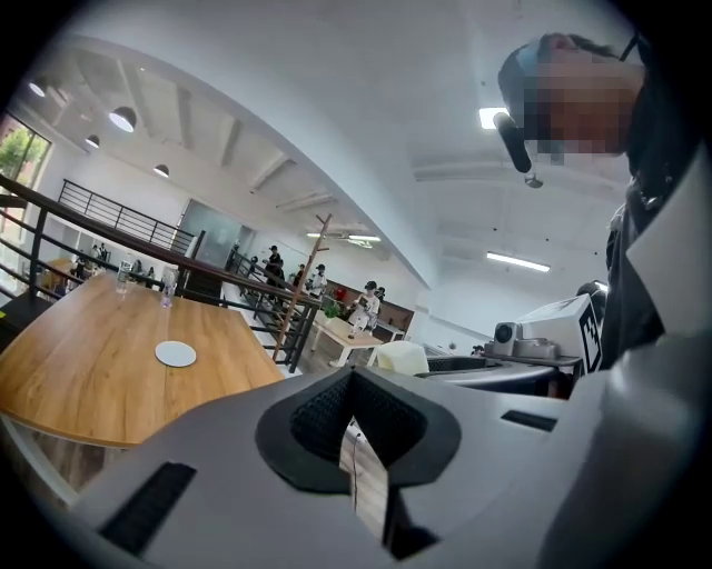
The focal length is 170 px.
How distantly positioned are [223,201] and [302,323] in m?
5.648

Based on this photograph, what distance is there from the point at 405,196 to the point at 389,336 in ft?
10.549

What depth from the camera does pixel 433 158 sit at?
1.974 metres

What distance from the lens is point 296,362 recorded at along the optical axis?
1.799m

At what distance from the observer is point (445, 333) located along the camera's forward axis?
3.730m

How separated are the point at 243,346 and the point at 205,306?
48.6cm

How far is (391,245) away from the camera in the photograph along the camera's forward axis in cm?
241.5

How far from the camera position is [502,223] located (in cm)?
237.2

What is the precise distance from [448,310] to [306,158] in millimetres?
4190

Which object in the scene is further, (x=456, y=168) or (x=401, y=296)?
(x=401, y=296)

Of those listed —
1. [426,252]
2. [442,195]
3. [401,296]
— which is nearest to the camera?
[442,195]

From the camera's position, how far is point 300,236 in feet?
20.568

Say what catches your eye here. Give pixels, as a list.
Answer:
- thin pale strip (367, 486)

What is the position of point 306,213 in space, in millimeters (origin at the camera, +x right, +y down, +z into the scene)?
(-1676, -2512, 5626)

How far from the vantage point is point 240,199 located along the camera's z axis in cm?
482.2

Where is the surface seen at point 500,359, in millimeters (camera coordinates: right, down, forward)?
(123, 64, 107)

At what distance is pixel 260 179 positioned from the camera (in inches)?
164.50

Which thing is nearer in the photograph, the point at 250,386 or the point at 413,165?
the point at 250,386
